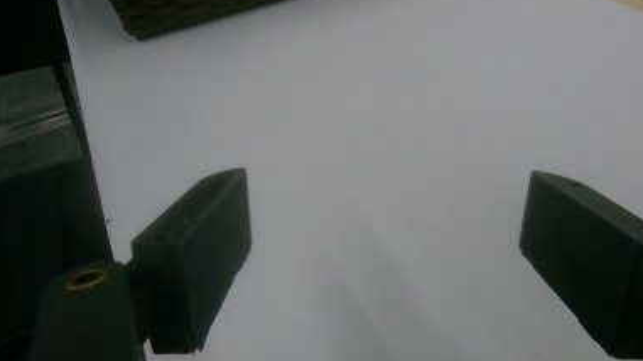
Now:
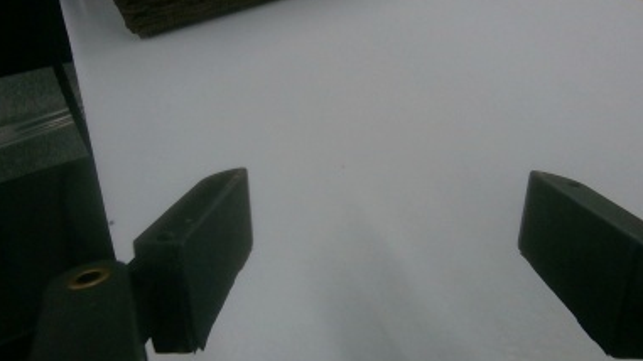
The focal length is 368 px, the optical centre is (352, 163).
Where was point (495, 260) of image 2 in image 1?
[482, 258]
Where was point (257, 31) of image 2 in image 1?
[253, 34]
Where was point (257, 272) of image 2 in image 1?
[251, 270]
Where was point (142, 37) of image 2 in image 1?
[139, 39]
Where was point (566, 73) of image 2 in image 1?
[555, 77]
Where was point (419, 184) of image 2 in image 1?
[410, 185]
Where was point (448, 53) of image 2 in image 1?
[440, 56]
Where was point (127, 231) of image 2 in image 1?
[124, 230]
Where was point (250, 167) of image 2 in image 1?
[249, 167]
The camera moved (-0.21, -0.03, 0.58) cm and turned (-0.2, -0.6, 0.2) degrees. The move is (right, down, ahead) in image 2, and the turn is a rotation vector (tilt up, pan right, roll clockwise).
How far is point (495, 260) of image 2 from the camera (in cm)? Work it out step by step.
Same point in image 1: (482, 258)
Lens distortion: small
Corrected for the turn = (482, 258) rotated by (0.2, 0.6, -0.2) degrees = (487, 257)
Shift in x = 487 − 495 = -8 px, too small to triangulate
Depth ≈ 19.0 cm
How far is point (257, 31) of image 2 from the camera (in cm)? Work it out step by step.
Same point in image 1: (253, 34)
Lens distortion: small
Corrected for the turn = (253, 34) rotated by (0.2, 0.6, -0.2) degrees = (257, 33)
Shift in y = 33 − 31 = 2 px, too small to triangulate
Depth ≈ 33.3 cm
